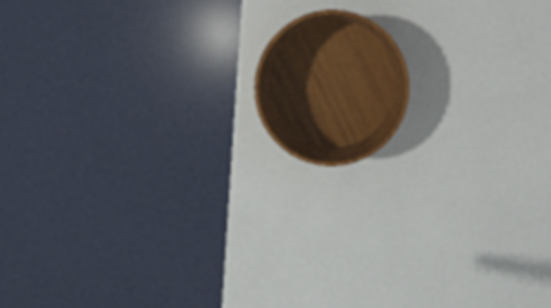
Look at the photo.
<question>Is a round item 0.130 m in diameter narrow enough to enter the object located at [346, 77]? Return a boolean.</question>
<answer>False</answer>
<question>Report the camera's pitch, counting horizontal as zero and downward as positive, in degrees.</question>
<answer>75 degrees.</answer>
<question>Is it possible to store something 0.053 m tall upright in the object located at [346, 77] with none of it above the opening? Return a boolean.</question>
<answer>False</answer>
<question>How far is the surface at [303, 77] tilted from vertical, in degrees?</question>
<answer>90 degrees.</answer>
